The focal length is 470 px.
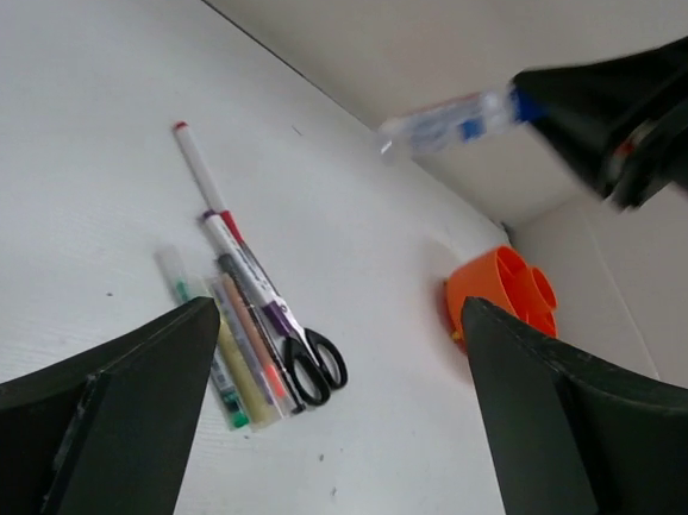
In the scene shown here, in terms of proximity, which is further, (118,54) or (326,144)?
(326,144)

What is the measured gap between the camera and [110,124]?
1.194ft

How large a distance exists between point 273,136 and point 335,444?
0.326 m

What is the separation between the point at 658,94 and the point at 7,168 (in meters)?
0.383

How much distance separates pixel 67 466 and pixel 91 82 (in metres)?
0.376

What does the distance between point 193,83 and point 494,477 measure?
53.6 cm

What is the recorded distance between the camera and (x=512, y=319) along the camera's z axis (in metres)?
0.117

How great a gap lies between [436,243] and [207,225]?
401mm

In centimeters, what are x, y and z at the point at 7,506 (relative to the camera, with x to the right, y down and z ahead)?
(-4.6, 3.4, 6.5)

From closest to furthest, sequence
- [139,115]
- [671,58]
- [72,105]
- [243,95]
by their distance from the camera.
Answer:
[671,58] → [72,105] → [139,115] → [243,95]

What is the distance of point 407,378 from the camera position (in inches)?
19.36

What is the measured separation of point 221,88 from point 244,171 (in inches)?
4.19

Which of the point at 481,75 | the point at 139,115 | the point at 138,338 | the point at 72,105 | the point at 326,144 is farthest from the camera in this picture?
the point at 481,75

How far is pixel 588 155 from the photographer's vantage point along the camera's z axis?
289 millimetres

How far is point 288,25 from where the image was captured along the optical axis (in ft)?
1.971

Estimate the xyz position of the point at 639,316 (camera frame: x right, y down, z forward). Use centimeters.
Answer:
(52.1, 10.5, 80.0)

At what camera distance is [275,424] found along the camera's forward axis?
0.349 meters

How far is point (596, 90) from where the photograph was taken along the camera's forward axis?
0.271 meters

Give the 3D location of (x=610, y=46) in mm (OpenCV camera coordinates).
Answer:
(384, -304, 654)

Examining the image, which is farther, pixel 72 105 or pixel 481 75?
pixel 481 75

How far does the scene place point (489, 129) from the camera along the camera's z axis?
0.305 metres

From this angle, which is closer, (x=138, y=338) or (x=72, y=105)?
(x=138, y=338)

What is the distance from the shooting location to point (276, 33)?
611 millimetres
